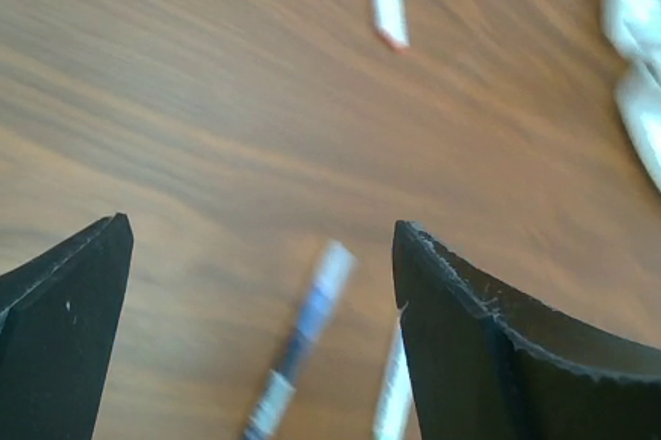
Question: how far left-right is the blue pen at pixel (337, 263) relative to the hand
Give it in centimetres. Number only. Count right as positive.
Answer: 3.7

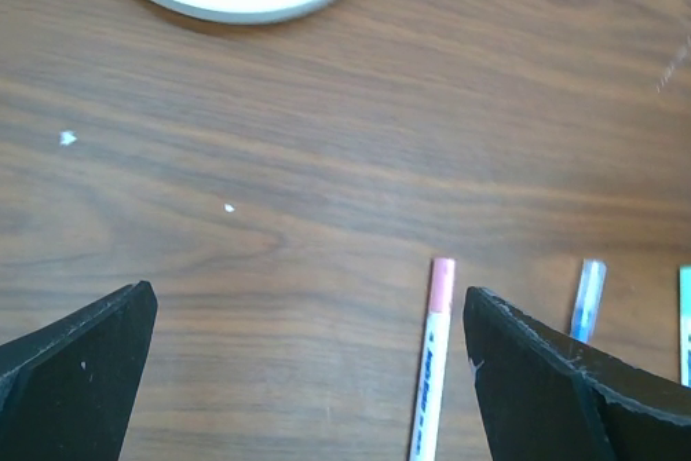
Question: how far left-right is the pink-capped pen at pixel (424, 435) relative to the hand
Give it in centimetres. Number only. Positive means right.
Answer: 5.6

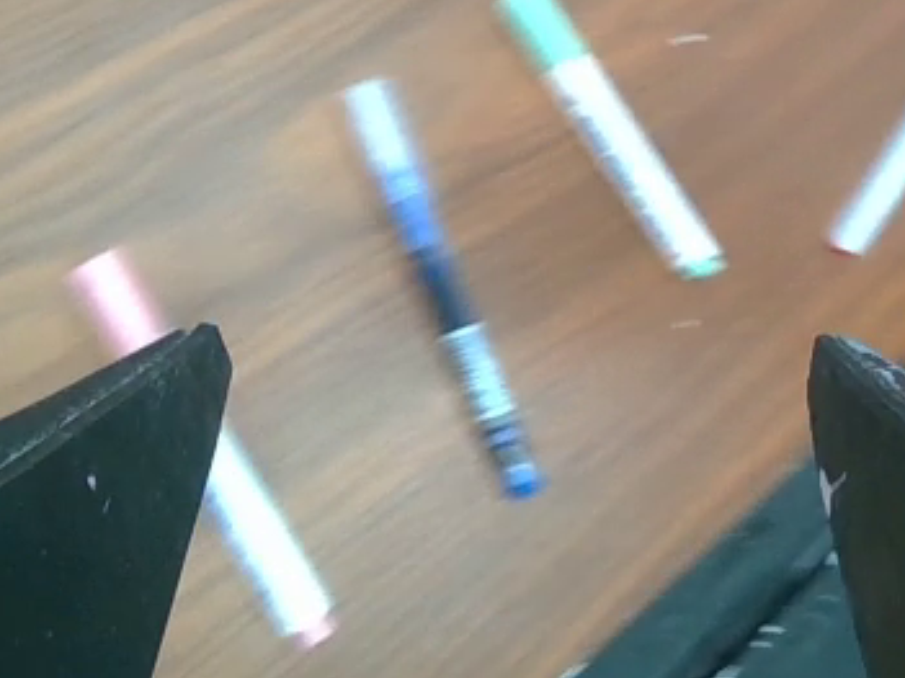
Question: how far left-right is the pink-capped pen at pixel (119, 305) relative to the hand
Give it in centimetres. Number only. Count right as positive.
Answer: -11.4

